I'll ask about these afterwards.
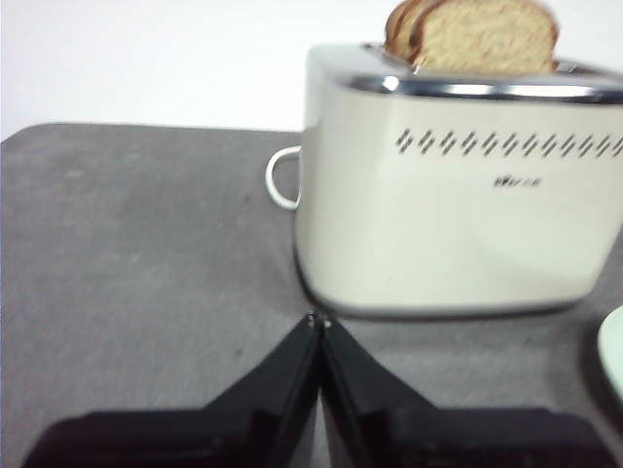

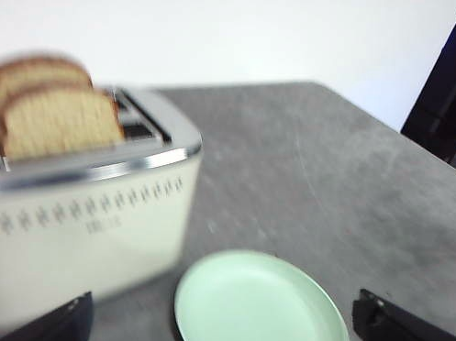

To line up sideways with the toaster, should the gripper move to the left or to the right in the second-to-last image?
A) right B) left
A) right

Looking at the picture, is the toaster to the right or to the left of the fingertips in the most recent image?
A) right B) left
B) left

